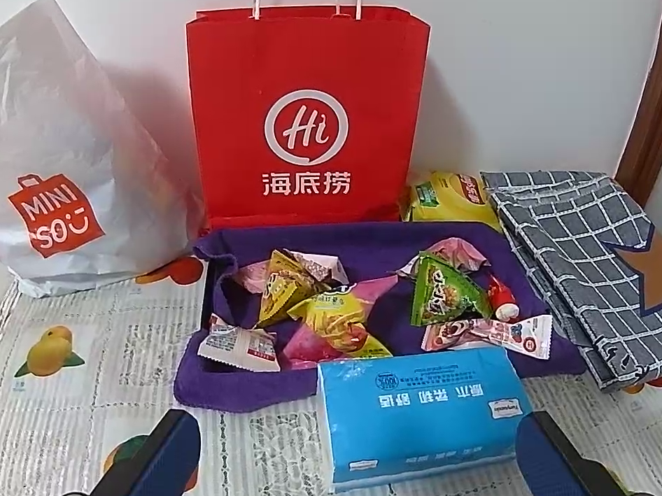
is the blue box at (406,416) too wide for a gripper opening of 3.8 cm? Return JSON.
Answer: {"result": true}
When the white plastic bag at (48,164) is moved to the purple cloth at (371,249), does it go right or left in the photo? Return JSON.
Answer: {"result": "right"}
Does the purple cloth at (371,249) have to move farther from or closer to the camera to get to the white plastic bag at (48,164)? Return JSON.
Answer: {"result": "closer"}
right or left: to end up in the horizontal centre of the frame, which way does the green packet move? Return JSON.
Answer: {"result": "left"}
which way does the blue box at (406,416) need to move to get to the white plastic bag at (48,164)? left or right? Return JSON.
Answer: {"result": "left"}
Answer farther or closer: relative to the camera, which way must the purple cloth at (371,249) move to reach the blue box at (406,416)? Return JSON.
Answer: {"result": "closer"}
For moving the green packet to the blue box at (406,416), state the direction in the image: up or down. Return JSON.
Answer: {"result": "down"}
